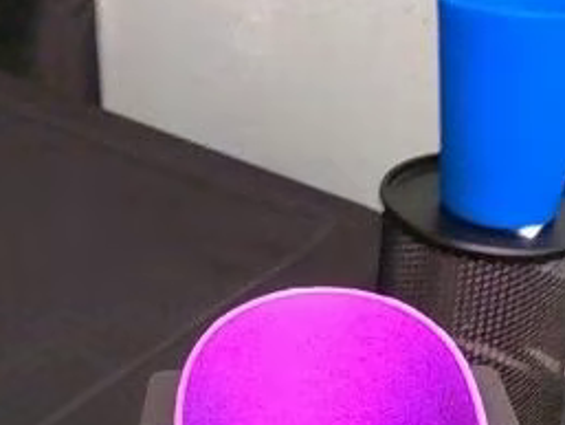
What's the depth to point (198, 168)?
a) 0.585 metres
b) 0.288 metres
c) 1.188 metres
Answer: a
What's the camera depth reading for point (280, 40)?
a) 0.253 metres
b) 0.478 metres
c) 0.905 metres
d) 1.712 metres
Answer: c
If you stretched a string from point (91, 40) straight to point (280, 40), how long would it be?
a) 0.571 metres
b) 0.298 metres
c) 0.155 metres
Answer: b
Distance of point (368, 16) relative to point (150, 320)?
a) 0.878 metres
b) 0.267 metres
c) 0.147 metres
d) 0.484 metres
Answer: d
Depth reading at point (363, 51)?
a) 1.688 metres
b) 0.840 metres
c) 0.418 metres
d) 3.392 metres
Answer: b
